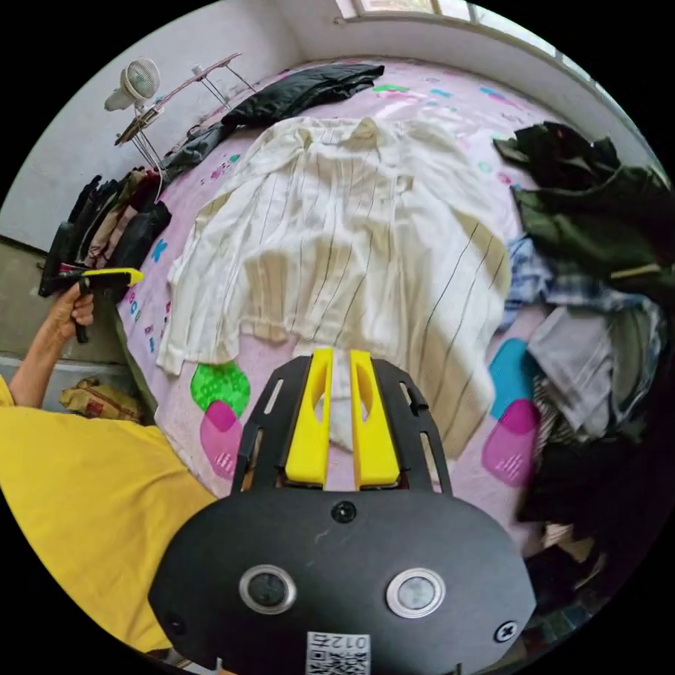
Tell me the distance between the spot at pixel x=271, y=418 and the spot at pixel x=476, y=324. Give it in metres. Straight line: 0.20 metres.
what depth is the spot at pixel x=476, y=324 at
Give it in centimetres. 18 centimetres.
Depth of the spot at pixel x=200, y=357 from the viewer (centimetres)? It's roughly 30 centimetres from the lens.
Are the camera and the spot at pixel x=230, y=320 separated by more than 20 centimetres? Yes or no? yes
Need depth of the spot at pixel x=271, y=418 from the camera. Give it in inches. Roughly 3 inches.
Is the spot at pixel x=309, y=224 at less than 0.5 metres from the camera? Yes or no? yes
